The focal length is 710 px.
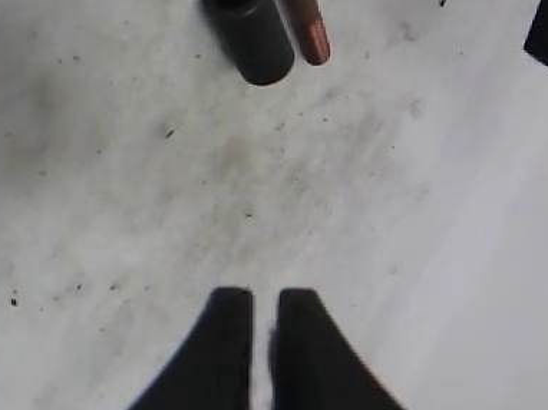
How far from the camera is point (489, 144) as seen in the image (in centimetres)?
55.1

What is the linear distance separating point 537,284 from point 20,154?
67.2 cm

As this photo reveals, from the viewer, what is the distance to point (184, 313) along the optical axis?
0.262 m

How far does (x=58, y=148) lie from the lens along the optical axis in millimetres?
170

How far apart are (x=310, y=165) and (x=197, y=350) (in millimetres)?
206

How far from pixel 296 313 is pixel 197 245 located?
144 mm

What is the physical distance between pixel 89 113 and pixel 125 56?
1.7 centimetres

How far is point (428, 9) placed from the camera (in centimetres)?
32.4

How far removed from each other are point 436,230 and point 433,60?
194 mm

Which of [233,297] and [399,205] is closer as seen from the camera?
[233,297]

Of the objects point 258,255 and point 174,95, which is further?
point 258,255

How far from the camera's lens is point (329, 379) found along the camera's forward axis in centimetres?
8.8

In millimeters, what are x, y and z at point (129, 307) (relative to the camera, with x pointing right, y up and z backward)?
(-46, -33, -230)

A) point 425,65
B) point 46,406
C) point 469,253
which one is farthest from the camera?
point 469,253

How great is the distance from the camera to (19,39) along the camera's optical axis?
0.145 metres

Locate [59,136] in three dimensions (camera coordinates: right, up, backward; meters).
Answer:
(-0.051, 0.016, -0.168)

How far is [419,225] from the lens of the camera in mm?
484

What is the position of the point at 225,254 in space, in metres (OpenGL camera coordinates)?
(-0.018, -0.019, -0.268)

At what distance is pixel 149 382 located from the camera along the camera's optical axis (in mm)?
264

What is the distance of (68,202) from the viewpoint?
0.181 metres

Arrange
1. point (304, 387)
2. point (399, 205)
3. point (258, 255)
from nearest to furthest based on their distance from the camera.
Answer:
point (304, 387) → point (258, 255) → point (399, 205)

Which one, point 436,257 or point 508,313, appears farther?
point 508,313

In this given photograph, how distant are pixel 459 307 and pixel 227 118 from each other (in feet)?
1.926
